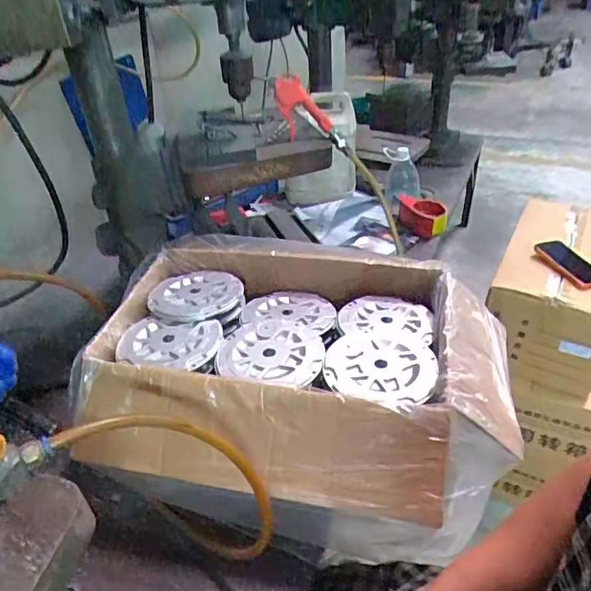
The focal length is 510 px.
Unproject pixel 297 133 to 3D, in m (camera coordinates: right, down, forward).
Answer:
(0.004, -0.291, 0.918)

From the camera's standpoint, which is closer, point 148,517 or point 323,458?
point 323,458

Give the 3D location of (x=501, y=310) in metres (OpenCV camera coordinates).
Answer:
(0.413, 0.030, 1.030)

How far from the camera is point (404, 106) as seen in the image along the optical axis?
171.7 centimetres

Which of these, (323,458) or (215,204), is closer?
(323,458)

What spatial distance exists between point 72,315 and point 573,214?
3.711 ft

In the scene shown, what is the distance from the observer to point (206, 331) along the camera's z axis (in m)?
0.69

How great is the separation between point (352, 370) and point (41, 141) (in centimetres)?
97.5

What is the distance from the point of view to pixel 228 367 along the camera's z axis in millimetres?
645

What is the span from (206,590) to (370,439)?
27.6 cm

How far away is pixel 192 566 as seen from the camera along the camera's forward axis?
24.85 inches

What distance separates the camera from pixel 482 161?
241.8 cm

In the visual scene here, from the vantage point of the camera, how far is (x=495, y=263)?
7.103 ft

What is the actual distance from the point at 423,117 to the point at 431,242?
32.58 inches

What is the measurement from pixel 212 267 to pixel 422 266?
323 mm

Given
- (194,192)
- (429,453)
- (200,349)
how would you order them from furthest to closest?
(194,192) → (200,349) → (429,453)

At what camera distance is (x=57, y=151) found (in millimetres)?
1207

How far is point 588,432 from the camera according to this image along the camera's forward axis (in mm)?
1090

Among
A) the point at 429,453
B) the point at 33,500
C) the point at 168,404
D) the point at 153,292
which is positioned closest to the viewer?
the point at 33,500

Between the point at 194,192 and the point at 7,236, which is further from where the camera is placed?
the point at 7,236

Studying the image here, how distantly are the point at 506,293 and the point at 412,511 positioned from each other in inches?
24.33

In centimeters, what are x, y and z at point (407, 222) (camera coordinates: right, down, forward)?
(26.6, -17.5, 122.1)

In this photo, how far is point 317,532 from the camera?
22.53 inches
